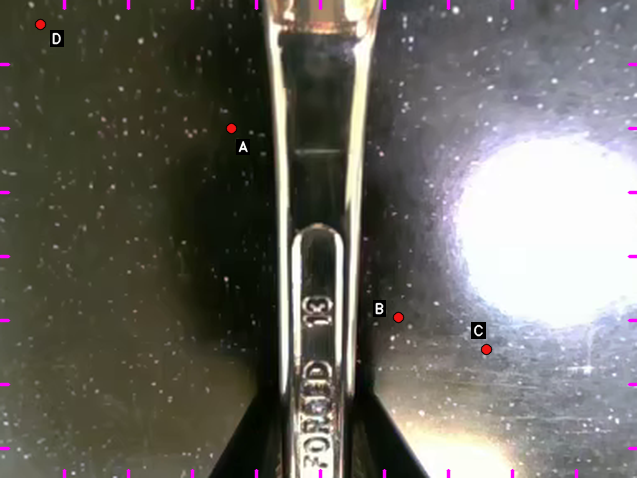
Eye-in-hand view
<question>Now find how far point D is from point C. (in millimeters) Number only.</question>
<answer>85</answer>
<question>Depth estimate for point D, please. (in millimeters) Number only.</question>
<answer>73</answer>
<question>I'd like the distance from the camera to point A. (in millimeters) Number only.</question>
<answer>76</answer>
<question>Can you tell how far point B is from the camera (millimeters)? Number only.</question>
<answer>89</answer>
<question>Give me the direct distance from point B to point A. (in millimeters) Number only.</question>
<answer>41</answer>
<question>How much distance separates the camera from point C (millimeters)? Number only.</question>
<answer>92</answer>
